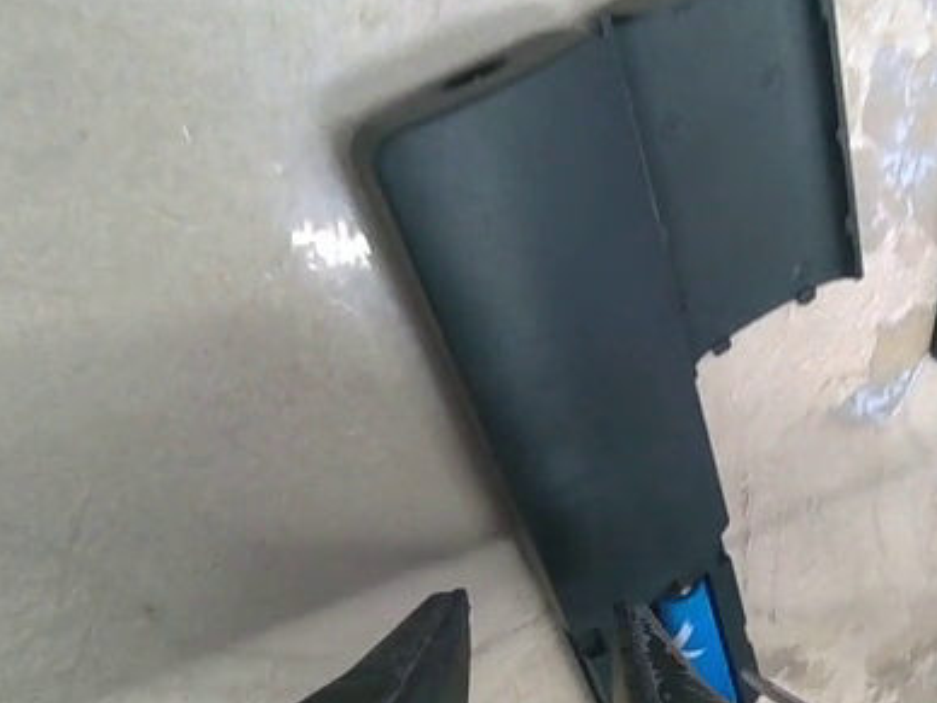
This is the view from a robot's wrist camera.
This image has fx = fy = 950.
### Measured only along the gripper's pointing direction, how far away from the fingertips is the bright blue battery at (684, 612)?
1.8 cm

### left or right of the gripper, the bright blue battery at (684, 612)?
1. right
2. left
1

